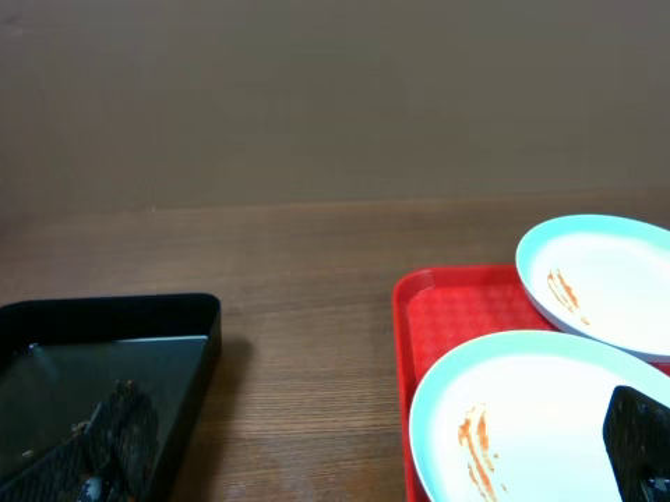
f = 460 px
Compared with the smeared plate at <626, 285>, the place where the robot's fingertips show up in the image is lower.
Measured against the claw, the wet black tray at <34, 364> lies left.
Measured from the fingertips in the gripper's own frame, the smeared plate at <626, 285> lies 9.0 in to the right, 5.5 in down and 11.5 in forward.
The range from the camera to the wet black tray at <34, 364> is 13.8 in.
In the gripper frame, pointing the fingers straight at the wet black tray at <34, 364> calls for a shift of 10.7 in to the left and 6.4 in down.
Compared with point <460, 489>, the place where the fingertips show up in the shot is higher.
